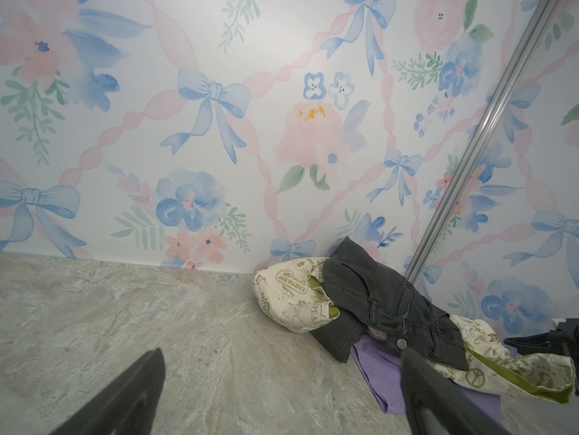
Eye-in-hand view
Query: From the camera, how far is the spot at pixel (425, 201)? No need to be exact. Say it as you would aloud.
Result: eighty-four centimetres
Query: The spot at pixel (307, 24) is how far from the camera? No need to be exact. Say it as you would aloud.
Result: fifty-two centimetres
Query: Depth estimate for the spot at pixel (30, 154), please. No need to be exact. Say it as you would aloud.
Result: forty-one centimetres
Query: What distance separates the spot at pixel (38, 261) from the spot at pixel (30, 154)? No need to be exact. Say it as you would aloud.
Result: eighteen centimetres
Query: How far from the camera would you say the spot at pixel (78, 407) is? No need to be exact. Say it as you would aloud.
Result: twenty-six centimetres
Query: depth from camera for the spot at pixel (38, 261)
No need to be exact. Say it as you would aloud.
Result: forty-two centimetres
